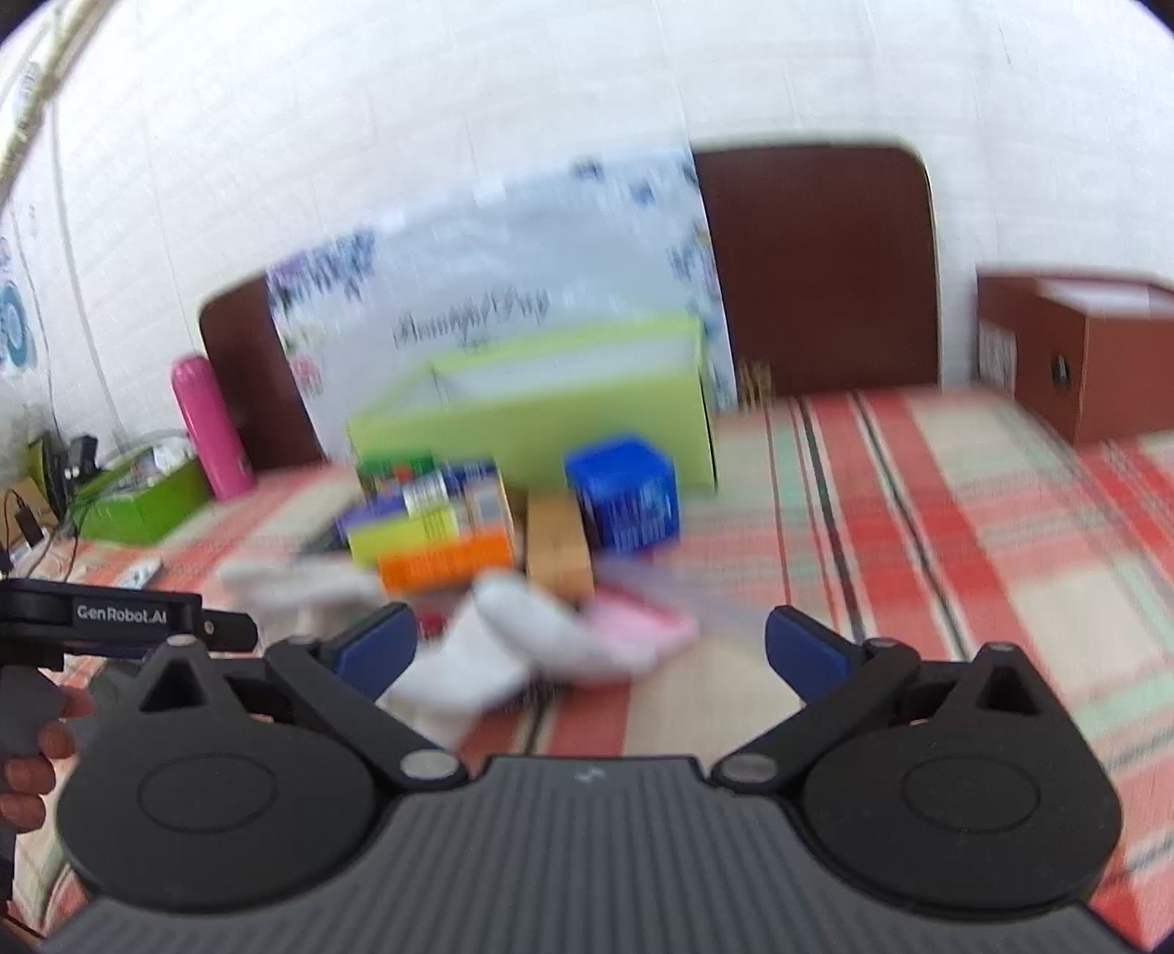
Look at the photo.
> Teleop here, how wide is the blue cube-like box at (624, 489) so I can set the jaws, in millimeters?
59 millimeters
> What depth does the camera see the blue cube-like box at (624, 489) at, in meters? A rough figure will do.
0.31 meters
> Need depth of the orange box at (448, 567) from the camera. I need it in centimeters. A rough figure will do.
28 centimeters
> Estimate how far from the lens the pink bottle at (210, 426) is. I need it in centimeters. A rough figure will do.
57 centimeters
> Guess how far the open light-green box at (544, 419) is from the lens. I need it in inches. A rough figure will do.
14 inches
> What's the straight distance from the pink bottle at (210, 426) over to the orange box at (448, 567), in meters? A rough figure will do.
0.51 meters
